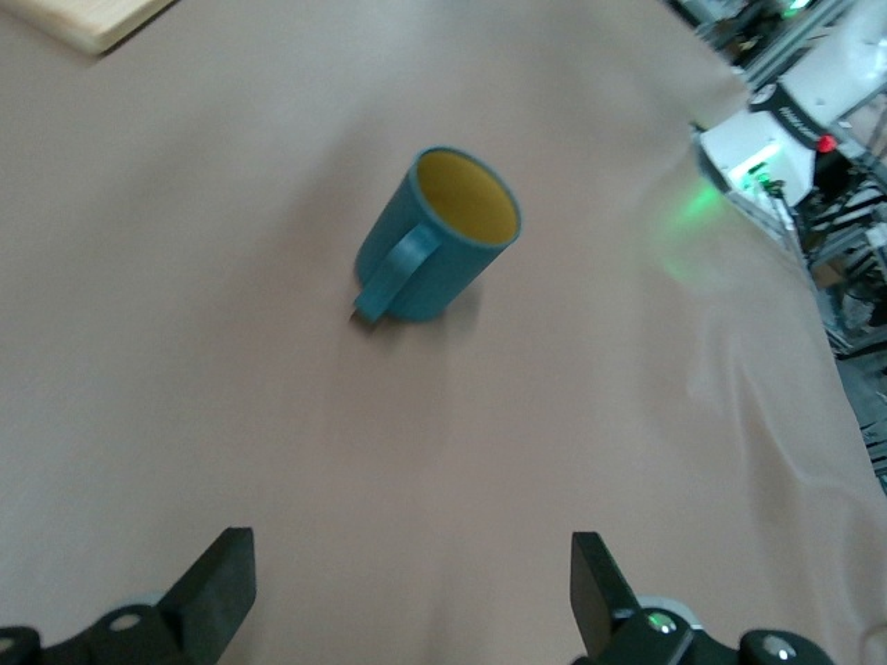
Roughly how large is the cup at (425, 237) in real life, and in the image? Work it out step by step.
True size ≈ 12.8 cm
Opposite edges: (355, 307), (492, 172)
Size in pixels = √((492 − 355)² + (307 − 172)²) = 192 px
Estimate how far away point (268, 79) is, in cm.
43.4
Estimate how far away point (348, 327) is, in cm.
35.5
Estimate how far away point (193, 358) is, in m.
0.29
